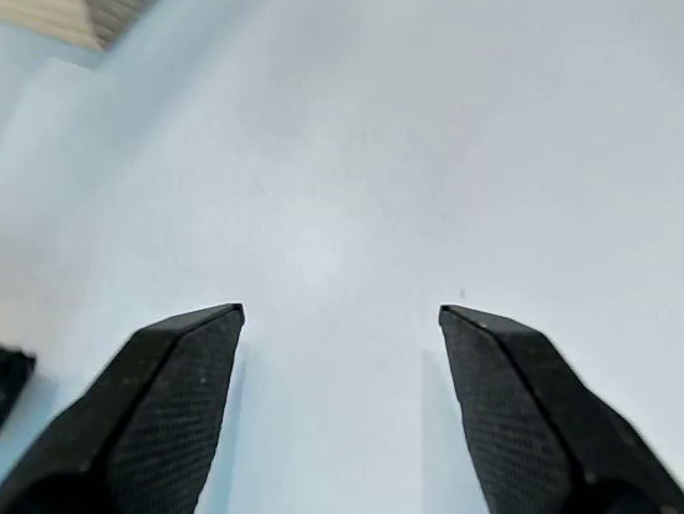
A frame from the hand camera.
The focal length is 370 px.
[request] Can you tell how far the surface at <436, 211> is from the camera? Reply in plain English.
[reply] Somewhere near 14 cm.
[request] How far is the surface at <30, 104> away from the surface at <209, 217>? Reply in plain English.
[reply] About 9 cm apart.
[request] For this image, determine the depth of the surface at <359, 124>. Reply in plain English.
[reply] Close to 16 cm.
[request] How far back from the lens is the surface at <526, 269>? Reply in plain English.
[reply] Looks like 14 cm.
